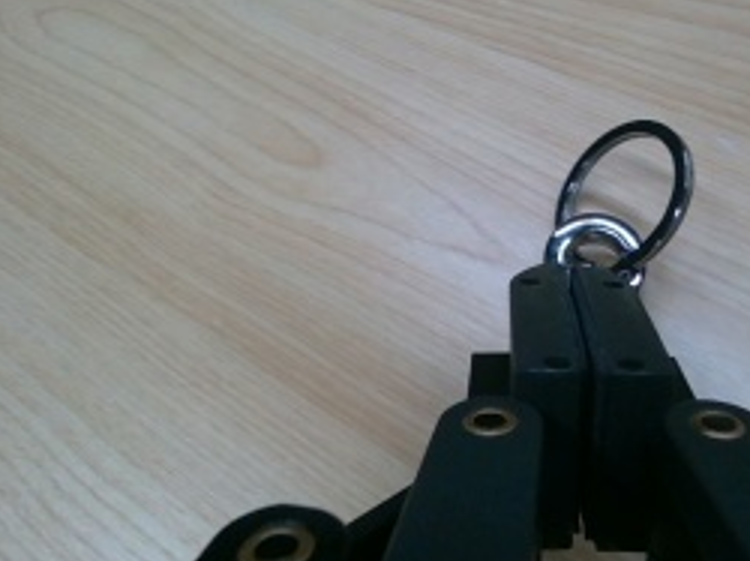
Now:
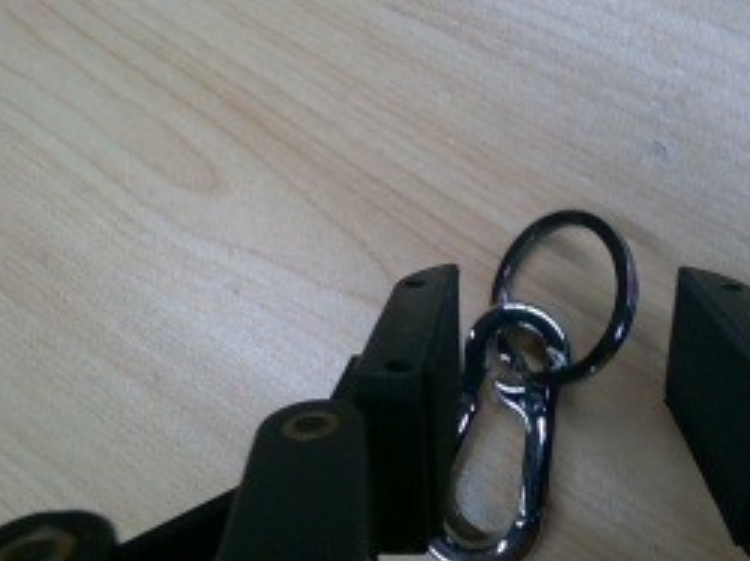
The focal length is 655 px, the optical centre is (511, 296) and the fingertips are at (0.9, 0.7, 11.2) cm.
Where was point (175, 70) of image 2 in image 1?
[296, 82]
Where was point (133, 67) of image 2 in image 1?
[255, 79]
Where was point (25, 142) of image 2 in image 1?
[139, 129]
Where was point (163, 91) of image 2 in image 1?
[281, 96]
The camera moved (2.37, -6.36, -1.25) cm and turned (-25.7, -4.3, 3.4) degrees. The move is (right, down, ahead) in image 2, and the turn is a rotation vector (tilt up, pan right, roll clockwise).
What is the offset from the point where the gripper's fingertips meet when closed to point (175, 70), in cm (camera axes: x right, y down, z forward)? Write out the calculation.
Match in image 1: (296, 82)
Lens distortion: small
With the camera's turn undone = (296, 82) rotated by (25.7, 4.3, -3.4) degrees = (268, -301)
Disparity in y = -301 − 70 = -371 px
Pixels from centre = -301 − 296 = -597 px
Depth = (focal length × move down − pixels from centre × move ahead) ÷ disparity = (655 × (-6.36) − (-597) × (-1.25)) ÷ (-371) = (-4165.8 − 746.25) ÷ (-371) = -4912.05 ÷ (-371) = 13.2 cm
Right of the camera = (x − centre x) × depth ÷ focal length = (175 − 511) × 13.2 ÷ 655 = -6.8 cm
Down from the camera = (y − centre y) × depth ÷ focal length = (70 − 296) × 13.2 ÷ 655 = -4.6 cm
From the fingertips = (right, down, depth) − fingertips = (-6.8, -4.6, 13.2) − (0.9, 0.7, 11.2) = (-7.7, -5.3, 2.0) cm
Would the fingertips close on that exact spot? no
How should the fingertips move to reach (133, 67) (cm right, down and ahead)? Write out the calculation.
Match in image 1: (255, 79)
Lens distortion: small
With the camera's turn undone = (255, 79) rotated by (25.7, 4.3, -3.4) degrees = (217, -299)
Disparity in y = -299 − 67 = -366 px
Pixels from centre = -299 − 296 = -595 px
Depth = (focal length × move down − pixels from centre × move ahead) ÷ disparity = (655 × (-6.36) − (-595) × (-1.25)) ÷ (-366) = (-4165.8 − 743.75) ÷ (-366) = -4909.55 ÷ (-366) = 13.4 cm
Right of the camera = (x − centre x) × depth ÷ focal length = (133 − 511) × 13.4 ÷ 655 = -7.7 cm
Down from the camera = (y − centre y) × depth ÷ focal length = (67 − 296) × 13.4 ÷ 655 = -4.7 cm
From the fingertips = (right, down, depth) − fingertips = (-7.7, -4.7, 13.4) − (0.9, 0.7, 11.2) = (-8.6, -5.4, 2.2) cm
Would the fingertips close on that exact spot? no
